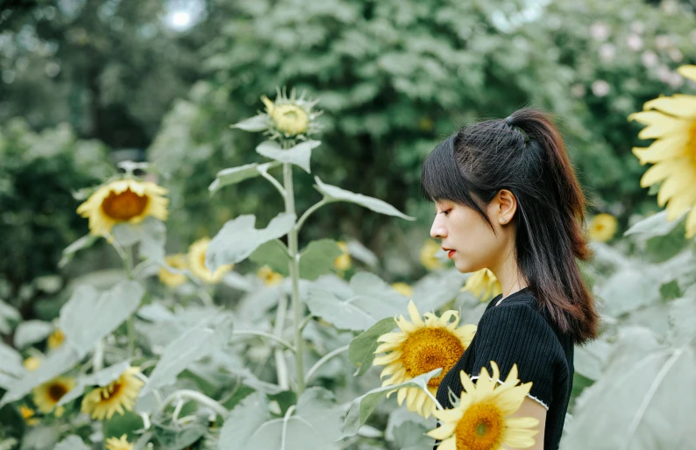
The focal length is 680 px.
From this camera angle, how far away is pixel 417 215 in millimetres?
4270

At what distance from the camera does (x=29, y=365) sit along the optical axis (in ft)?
8.25

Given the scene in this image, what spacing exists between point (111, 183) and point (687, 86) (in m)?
4.94

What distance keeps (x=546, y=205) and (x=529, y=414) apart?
1.18 ft

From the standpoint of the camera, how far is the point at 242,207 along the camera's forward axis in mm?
4582

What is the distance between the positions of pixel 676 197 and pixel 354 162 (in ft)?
12.1

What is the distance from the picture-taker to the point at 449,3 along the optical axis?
3.93 metres

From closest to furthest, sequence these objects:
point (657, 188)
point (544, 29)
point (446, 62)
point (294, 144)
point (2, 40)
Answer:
point (657, 188), point (294, 144), point (446, 62), point (544, 29), point (2, 40)

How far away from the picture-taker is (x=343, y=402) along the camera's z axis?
2090mm

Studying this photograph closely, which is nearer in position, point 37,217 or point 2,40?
point 37,217

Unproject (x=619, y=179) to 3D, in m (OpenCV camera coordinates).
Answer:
(1.99, -0.33, 4.99)

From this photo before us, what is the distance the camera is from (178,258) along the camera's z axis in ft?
9.86

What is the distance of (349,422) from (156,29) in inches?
496

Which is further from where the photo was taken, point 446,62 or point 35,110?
point 35,110

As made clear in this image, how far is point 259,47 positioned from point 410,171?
113 cm

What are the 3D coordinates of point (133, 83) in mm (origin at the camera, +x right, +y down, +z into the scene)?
(-4071, -2689, 12938)

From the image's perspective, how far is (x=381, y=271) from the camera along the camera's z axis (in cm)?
437

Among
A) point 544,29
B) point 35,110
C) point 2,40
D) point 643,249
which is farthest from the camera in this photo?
point 35,110

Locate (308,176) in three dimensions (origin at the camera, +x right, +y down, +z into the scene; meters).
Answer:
(-0.24, -0.29, 4.11)

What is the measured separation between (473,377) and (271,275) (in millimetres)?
1948

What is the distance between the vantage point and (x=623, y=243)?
13.9 feet

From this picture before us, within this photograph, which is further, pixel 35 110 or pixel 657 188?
pixel 35 110

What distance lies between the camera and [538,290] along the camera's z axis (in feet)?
3.63
